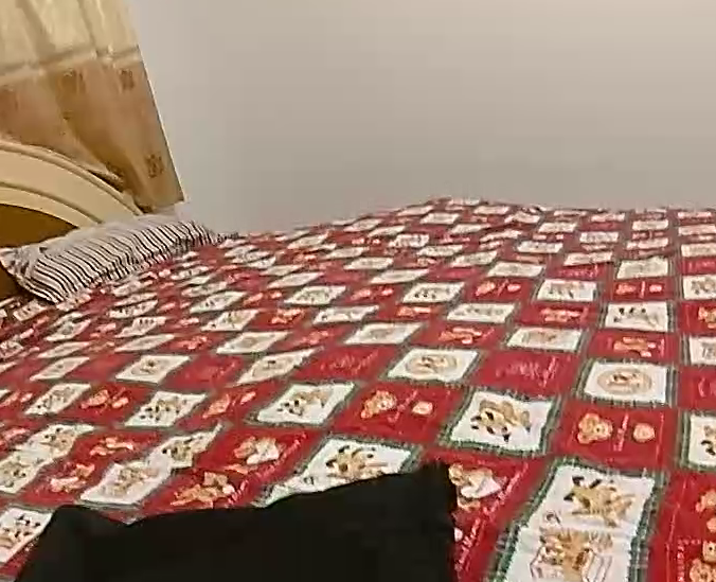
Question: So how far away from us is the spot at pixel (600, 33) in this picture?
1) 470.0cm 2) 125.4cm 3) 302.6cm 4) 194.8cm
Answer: 4

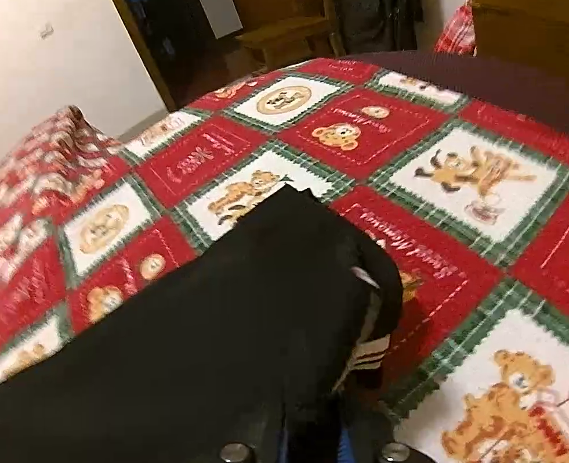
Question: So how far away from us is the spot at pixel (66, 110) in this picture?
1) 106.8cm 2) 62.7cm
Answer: 1

